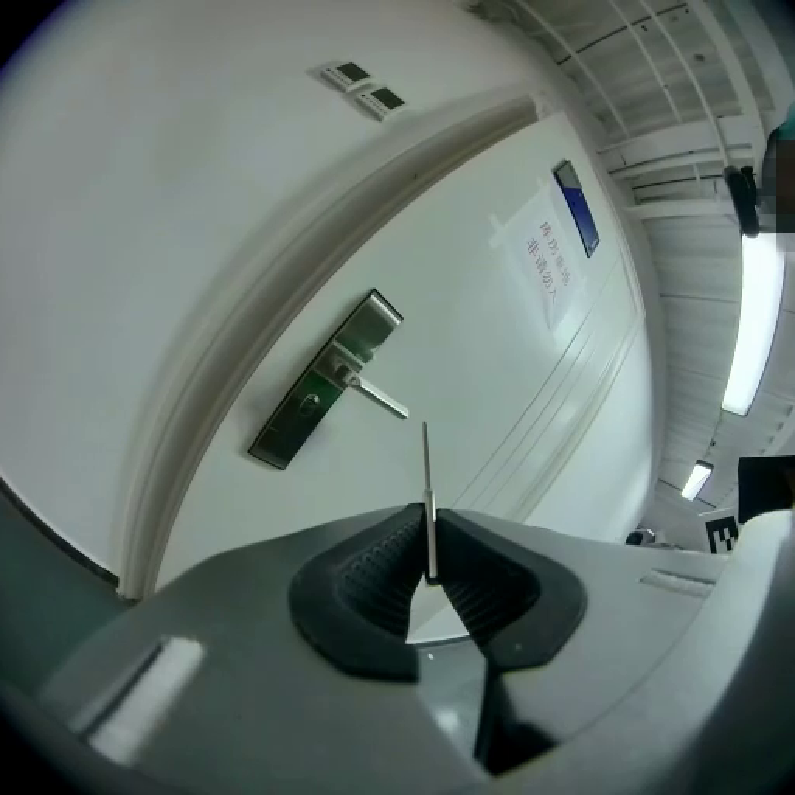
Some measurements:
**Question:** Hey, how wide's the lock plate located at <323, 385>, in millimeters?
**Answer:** I'd put it at 67 millimeters.

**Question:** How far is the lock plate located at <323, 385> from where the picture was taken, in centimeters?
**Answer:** It's roughly 33.7 centimeters from the lens.

